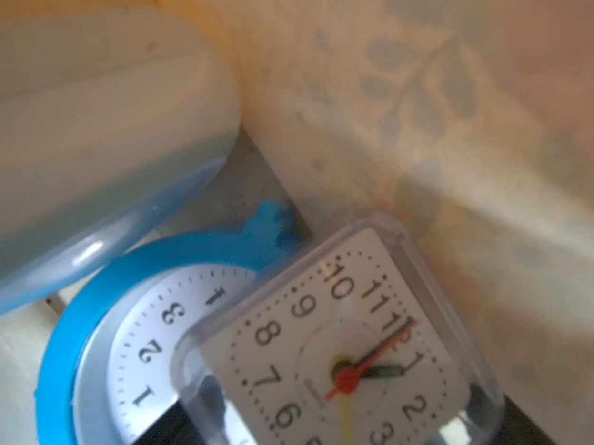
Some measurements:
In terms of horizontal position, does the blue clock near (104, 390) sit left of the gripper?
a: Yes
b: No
a
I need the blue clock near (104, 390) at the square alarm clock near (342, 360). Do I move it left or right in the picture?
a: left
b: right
b
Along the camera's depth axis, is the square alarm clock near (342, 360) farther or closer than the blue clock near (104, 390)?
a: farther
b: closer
b
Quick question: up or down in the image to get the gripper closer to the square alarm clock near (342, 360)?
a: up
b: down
a
